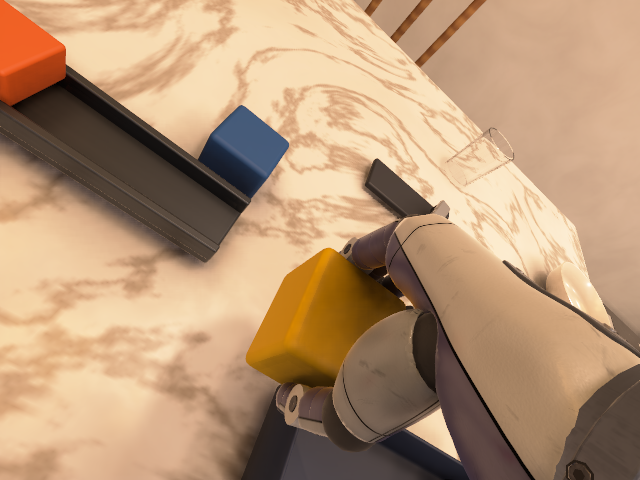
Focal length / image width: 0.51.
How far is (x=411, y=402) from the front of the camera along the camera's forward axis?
0.09 metres

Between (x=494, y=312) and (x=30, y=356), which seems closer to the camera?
(x=494, y=312)

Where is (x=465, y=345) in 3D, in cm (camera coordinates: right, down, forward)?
(3.4, 2.4, 7.8)

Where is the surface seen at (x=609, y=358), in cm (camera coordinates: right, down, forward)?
(5.7, 2.3, 6.6)

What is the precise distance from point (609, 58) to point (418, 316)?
265.3 cm

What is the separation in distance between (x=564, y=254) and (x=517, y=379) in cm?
89.7

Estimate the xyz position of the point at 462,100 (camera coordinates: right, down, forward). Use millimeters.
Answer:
(979, -958, 2317)

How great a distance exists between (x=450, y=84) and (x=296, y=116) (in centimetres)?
222.7

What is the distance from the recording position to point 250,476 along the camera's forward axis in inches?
8.74

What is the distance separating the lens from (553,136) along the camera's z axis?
230.4cm

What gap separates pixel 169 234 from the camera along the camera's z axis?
255mm

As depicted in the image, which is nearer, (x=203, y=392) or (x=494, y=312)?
(x=494, y=312)

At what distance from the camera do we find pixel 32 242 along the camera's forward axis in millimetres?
222

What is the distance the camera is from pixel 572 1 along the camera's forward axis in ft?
5.90

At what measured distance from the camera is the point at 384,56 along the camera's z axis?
681mm

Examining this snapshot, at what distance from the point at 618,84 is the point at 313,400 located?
2.74m

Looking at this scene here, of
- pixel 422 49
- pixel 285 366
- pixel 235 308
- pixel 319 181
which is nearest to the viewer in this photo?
pixel 285 366

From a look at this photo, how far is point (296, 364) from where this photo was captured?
0.15 m

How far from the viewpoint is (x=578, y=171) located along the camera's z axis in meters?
2.42

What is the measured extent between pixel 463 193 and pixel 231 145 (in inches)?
18.72

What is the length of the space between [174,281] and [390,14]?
7.815 feet

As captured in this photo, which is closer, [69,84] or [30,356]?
[30,356]

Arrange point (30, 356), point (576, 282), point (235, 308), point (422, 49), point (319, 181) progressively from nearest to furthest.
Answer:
point (30, 356)
point (235, 308)
point (319, 181)
point (576, 282)
point (422, 49)
